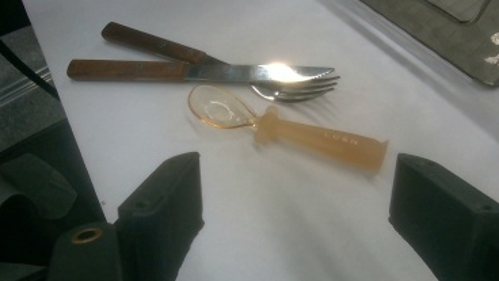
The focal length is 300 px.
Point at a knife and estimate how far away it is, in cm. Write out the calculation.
Pixel: (87, 69)
Edges: (68, 69), (326, 74)
Span in pixels = √((326 - 68)² + (74 - 69)²) = 258 px
Physical span ≈ 19.8 cm
Depth = focal length · physical span / span in pixels = 300 · 19.8 / 258 = 23.0 cm
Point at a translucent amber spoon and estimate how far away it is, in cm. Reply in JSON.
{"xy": [216, 106], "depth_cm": 21.0}
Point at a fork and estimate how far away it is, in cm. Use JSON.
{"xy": [285, 92], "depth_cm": 20.7}
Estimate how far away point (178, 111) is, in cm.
21.1
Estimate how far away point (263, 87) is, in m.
0.211
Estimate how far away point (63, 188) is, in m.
0.270
